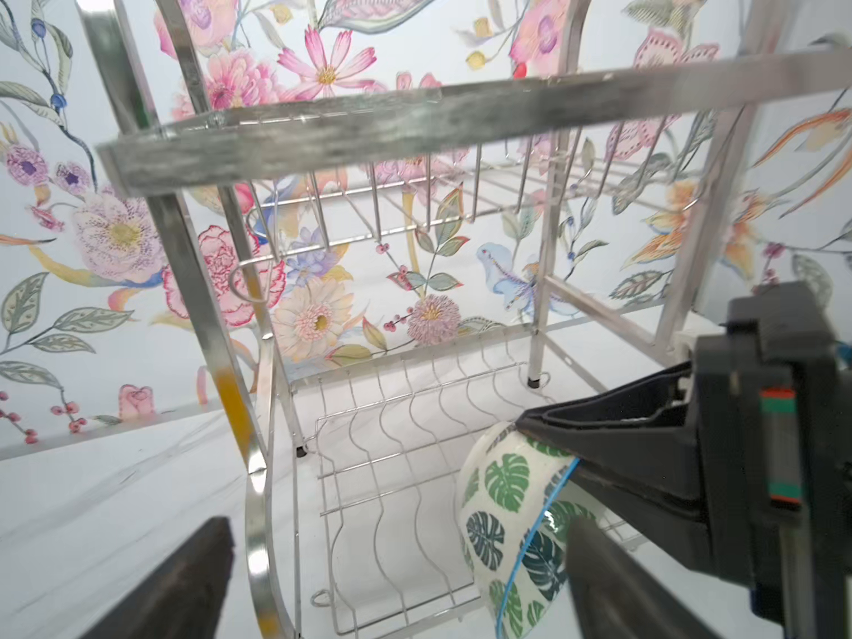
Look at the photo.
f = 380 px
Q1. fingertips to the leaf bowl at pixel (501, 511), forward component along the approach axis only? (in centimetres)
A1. 5 cm

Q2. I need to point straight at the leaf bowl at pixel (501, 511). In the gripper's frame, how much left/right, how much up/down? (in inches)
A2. 2 in right / 2 in down

